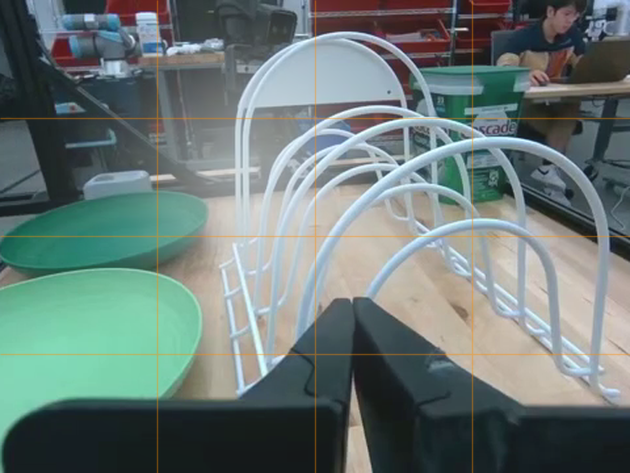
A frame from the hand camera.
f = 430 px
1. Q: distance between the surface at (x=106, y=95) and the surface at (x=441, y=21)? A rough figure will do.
about 2.7 metres
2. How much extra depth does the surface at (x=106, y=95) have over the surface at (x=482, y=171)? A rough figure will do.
about 1.8 metres
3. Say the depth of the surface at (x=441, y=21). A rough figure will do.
about 3.5 metres
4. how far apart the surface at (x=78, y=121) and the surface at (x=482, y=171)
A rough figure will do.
about 2.4 metres
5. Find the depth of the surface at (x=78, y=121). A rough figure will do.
about 2.3 metres
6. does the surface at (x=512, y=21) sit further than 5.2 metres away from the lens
no
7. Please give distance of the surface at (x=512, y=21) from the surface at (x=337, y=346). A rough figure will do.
about 4.5 metres
